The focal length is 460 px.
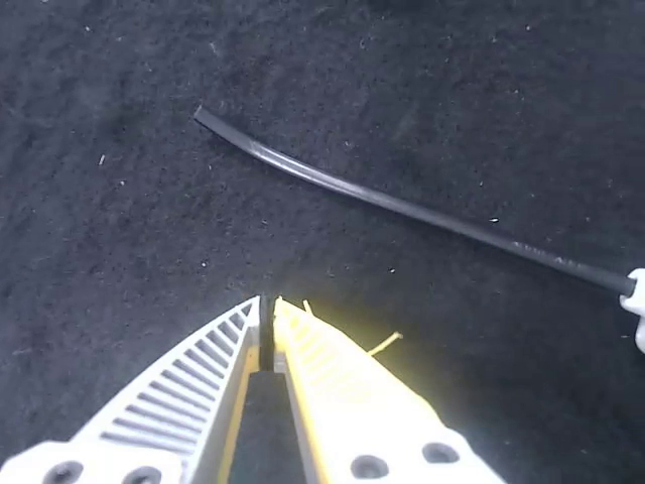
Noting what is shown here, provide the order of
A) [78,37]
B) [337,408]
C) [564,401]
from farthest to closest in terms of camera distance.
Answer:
[78,37] > [564,401] > [337,408]

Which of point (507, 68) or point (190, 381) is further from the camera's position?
point (507, 68)

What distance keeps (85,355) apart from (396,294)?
9.2cm

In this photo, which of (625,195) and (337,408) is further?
(625,195)

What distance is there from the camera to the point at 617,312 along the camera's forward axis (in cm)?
12.2

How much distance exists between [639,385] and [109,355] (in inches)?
5.72

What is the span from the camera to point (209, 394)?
8.6 centimetres

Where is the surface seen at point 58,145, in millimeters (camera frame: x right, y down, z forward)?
(-78, -28, 142)

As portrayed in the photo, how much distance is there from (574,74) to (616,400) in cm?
8.9

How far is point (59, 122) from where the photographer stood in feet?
0.467

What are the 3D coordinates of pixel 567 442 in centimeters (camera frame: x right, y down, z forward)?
(6.7, 5.4, 12.0)

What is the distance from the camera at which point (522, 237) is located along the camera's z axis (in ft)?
0.413

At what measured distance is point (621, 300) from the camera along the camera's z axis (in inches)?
4.75

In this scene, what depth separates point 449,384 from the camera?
4.89 inches

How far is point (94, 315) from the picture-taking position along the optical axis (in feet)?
0.444

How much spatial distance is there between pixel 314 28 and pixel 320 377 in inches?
3.98

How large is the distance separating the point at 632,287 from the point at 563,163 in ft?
0.120

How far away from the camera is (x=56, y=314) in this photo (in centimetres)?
13.7

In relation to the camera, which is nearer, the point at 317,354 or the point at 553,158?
the point at 317,354

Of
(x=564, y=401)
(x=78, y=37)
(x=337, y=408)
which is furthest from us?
(x=78, y=37)

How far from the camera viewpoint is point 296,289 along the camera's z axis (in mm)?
130

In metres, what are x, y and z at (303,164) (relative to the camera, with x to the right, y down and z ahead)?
(-0.002, -0.021, 0.133)

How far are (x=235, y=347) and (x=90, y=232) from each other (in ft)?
0.218
